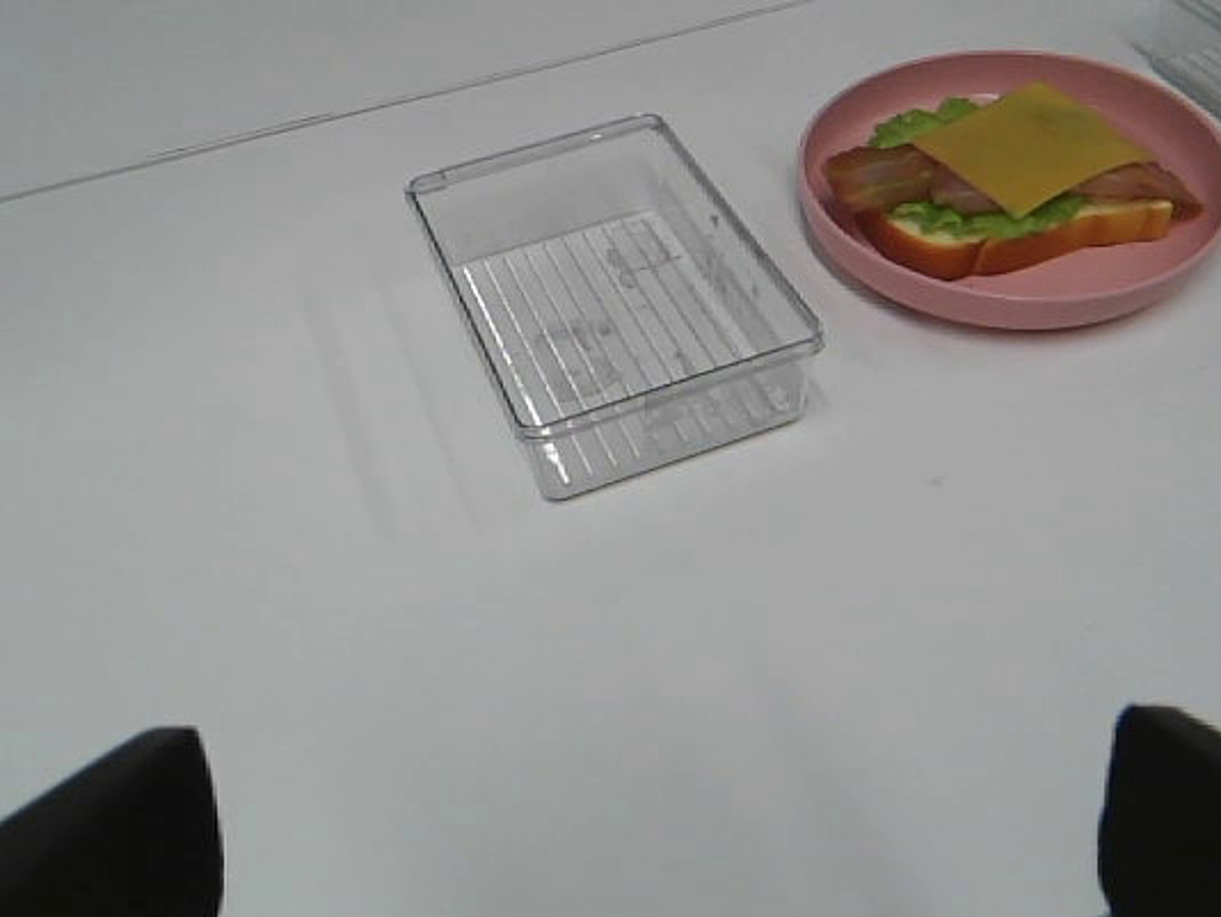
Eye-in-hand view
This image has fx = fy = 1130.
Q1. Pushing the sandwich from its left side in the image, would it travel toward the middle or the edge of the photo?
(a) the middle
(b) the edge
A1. (b) the edge

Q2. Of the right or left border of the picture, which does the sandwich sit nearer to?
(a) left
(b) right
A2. (b) right

